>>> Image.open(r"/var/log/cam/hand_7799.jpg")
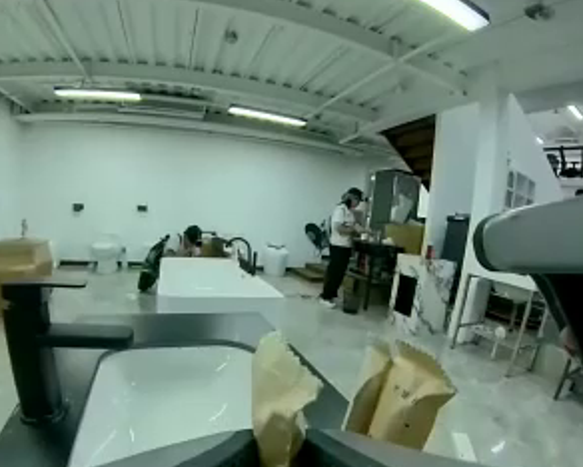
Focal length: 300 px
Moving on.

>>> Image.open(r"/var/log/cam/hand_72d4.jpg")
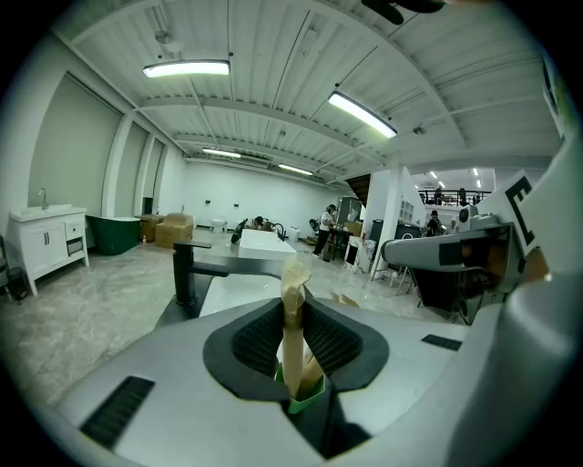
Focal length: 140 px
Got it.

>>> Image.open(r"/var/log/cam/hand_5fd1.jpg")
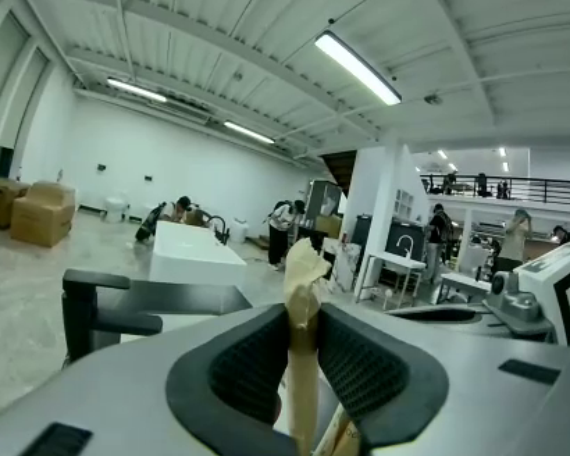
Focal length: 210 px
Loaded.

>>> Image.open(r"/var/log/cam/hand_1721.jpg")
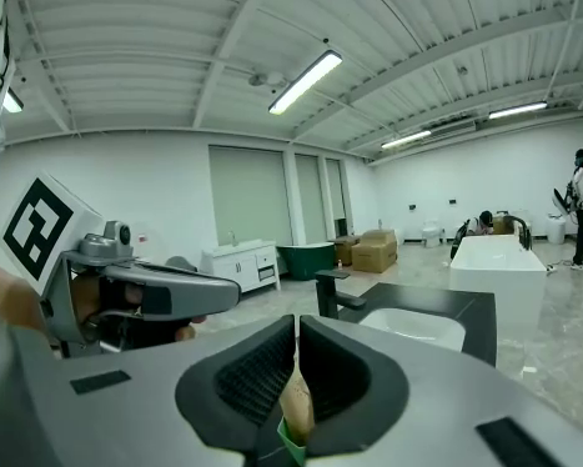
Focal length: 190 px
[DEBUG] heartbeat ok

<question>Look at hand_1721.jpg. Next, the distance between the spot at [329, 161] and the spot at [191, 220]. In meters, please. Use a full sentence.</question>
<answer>The vector from the spot at [329, 161] to the spot at [191, 220] has a length of 3.71 meters.</answer>
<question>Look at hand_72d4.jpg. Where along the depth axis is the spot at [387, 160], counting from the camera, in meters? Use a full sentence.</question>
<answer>The camera is separated from the spot at [387, 160] by 2.98 meters.</answer>
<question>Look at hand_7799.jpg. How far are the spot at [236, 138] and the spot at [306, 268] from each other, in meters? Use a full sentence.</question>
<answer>The segment joining the spot at [236, 138] and the spot at [306, 268] has a length of 2.76 meters.</answer>
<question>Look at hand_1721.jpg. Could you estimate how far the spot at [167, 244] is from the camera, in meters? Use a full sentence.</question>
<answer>The camera is separated from the spot at [167, 244] by 2.72 meters.</answer>
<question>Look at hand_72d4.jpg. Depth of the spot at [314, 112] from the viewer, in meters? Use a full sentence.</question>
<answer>The spot at [314, 112] is at a depth of 2.08 meters.</answer>
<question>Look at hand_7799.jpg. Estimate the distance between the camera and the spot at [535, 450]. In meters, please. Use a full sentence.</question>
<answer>The spot at [535, 450] is at a depth of 1.36 meters.</answer>
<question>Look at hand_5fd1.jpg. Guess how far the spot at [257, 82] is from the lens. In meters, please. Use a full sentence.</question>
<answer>The spot at [257, 82] has a depth from the camera of 3.02 meters.</answer>
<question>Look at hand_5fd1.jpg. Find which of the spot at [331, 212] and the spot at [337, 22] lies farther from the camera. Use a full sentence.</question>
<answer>Between the spot at [331, 212] and the spot at [337, 22], the object deeper in the scene is the spot at [331, 212].</answer>
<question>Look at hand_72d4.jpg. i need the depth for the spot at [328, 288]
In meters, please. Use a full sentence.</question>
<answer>The depth of the spot at [328, 288] is 2.37 meters.</answer>
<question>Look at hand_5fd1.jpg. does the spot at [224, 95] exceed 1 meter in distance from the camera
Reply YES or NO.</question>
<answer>YES</answer>
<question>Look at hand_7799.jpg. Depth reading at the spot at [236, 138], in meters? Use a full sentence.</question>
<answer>The distance from the camera to the spot at [236, 138] comes out to 5.46 meters.</answer>
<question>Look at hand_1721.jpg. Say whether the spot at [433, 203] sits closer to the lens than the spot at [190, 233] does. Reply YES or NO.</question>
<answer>NO</answer>
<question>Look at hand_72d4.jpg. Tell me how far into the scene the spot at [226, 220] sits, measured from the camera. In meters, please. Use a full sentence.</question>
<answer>The distance from the camera to the spot at [226, 220] comes out to 5.09 meters.</answer>
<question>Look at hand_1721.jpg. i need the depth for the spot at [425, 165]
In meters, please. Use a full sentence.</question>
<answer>The distance between the lens and the spot at [425, 165] is 4.34 meters.</answer>
